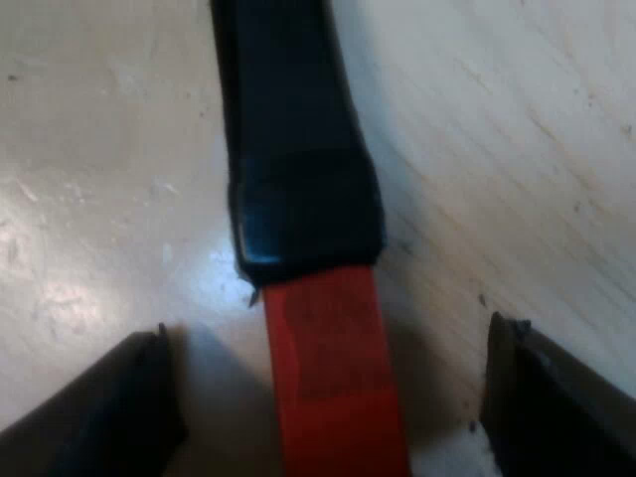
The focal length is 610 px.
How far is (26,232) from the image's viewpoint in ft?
0.390

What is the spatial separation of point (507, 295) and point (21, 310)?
96 millimetres

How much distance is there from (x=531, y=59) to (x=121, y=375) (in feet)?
0.321

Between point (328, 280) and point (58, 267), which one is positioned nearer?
point (328, 280)

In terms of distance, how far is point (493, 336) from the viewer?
118 mm

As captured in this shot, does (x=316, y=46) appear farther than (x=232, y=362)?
No

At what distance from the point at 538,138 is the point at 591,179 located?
0.014 meters

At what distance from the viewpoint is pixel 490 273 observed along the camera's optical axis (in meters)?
0.123

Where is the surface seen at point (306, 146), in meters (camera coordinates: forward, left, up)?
(0.096, 0.003, 0.016)

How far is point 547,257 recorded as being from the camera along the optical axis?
4.87 inches

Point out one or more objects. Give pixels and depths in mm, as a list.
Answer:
- handle (294, 139): 96 mm

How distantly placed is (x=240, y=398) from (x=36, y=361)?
40 millimetres

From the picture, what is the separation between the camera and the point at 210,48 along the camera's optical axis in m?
0.121

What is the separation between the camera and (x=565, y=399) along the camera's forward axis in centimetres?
8.7

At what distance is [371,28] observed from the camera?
0.402 ft

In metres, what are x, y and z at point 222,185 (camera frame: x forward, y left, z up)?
(0.121, 0.021, 0.013)

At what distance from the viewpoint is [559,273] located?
0.124 m
